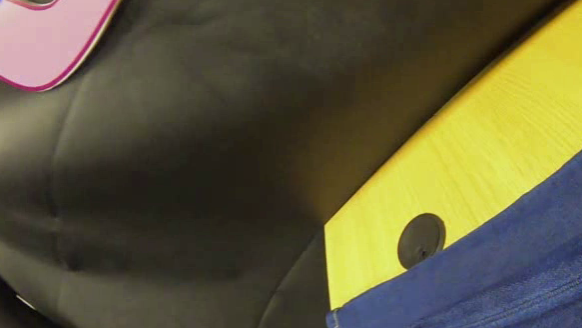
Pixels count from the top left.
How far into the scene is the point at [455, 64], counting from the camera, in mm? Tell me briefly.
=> Measured from the camera, the point at [455, 64] is 291 millimetres away.
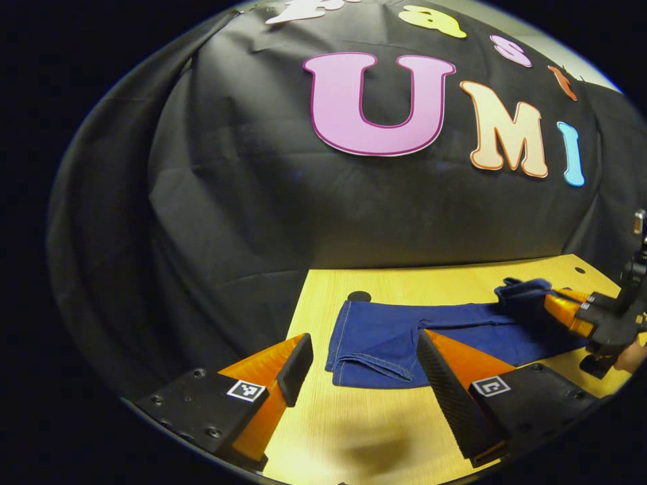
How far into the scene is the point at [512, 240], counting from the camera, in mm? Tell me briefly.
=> Measured from the camera, the point at [512, 240] is 481 millimetres away.
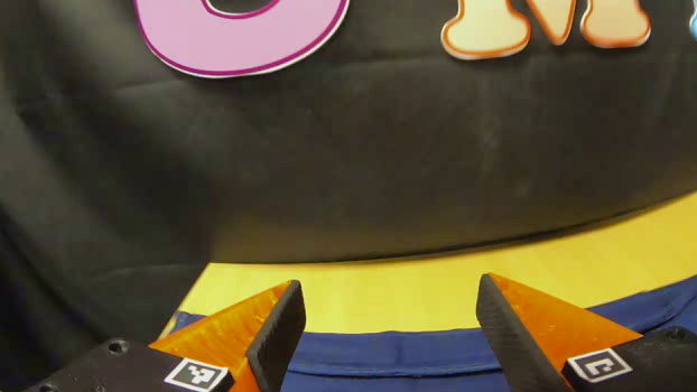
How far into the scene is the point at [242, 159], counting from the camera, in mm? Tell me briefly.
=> Measured from the camera, the point at [242, 159] is 408 millimetres away.
